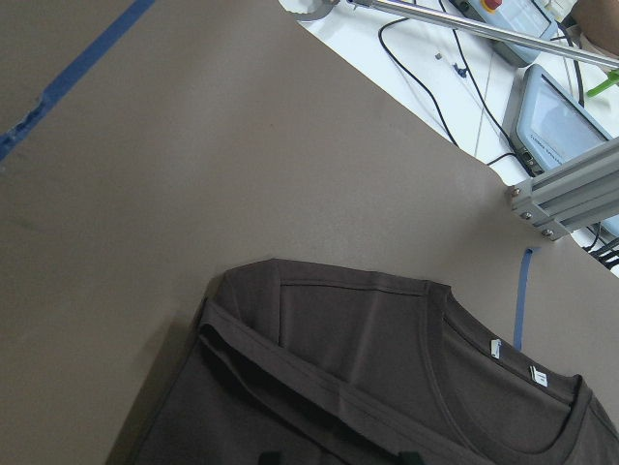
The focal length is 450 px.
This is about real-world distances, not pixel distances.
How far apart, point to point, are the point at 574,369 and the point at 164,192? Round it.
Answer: About 40 cm.
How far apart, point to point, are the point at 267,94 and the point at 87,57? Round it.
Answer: About 13 cm.
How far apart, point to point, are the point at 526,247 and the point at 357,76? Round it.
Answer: About 24 cm.
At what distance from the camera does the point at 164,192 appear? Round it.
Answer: Roughly 28 cm from the viewpoint.
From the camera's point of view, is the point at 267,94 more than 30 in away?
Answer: nope
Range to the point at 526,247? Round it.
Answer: 45 cm or so.
